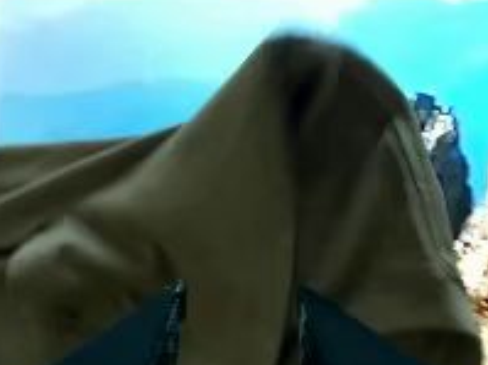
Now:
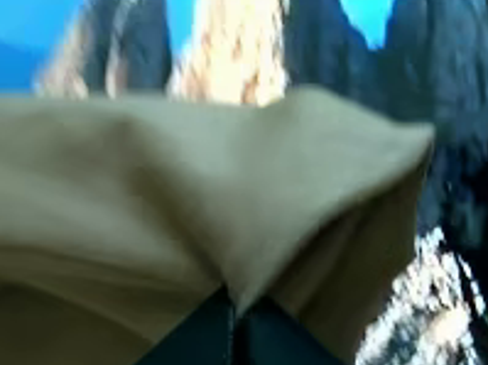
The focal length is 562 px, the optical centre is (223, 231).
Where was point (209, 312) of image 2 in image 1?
on the gripper
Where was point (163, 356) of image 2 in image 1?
on the gripper
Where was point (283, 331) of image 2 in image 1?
on the gripper
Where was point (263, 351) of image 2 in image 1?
on the gripper
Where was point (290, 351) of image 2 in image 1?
on the gripper
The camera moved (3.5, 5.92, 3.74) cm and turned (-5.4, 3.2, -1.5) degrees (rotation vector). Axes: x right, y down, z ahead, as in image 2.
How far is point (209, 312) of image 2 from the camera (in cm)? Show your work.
Match in image 1: it moves with the camera, so can't triangulate
Depth by eye: about 14.1 cm
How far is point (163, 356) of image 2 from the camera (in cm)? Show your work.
Match in image 1: it moves with the camera, so can't triangulate
Depth by eye: about 11.6 cm
